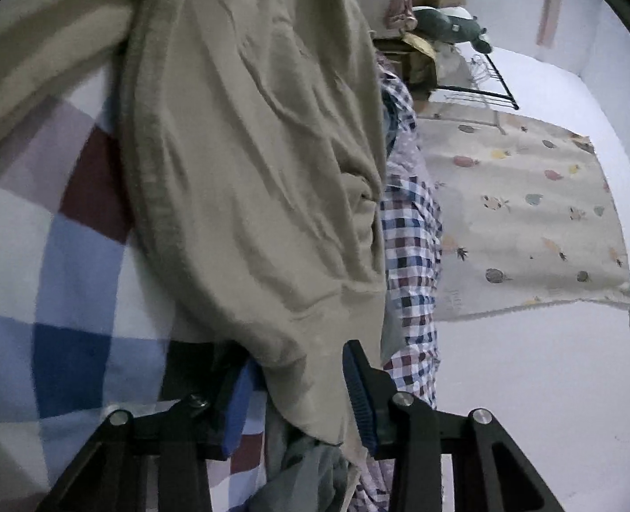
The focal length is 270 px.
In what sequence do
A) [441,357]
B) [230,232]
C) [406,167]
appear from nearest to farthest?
[230,232] → [406,167] → [441,357]

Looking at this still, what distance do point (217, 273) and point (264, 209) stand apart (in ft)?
0.126

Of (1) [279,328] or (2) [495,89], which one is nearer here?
(1) [279,328]

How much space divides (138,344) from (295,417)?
0.326 feet

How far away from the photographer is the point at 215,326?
8.2 cm

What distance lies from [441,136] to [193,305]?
148.9 cm

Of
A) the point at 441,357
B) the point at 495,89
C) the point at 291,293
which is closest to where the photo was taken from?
the point at 291,293

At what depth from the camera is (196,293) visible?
73 mm

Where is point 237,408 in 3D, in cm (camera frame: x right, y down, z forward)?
(-2.5, 4.9, 7.6)

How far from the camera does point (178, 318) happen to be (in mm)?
77

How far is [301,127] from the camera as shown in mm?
136

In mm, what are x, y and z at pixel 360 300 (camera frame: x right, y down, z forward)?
(36, 34, 210)

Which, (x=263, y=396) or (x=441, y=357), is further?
(x=441, y=357)

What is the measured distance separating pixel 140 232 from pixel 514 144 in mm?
1694

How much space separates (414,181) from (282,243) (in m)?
0.622

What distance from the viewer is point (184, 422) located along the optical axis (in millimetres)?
58

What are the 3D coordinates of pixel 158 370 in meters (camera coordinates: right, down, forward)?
(-0.048, 0.035, 0.069)

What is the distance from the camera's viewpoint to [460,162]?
1.144m

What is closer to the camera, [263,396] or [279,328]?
[279,328]

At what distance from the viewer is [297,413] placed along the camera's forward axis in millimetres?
129

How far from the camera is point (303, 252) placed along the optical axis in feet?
0.459

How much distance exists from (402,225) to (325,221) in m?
0.517

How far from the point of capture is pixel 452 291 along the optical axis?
1.022 m
